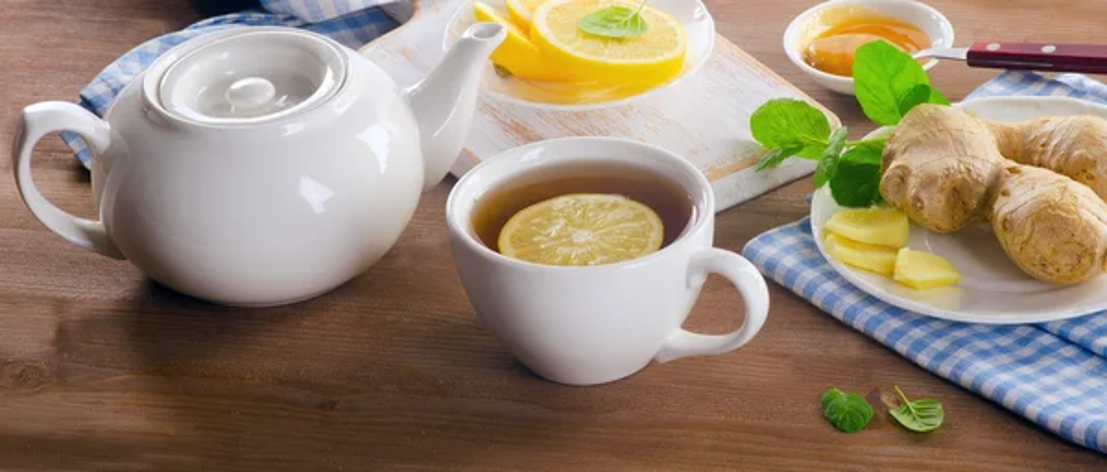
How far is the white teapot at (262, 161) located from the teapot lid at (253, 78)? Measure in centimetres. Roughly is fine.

5 cm.

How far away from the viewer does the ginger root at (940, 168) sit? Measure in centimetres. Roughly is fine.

85 cm.

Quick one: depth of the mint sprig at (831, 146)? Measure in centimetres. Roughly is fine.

89 cm.

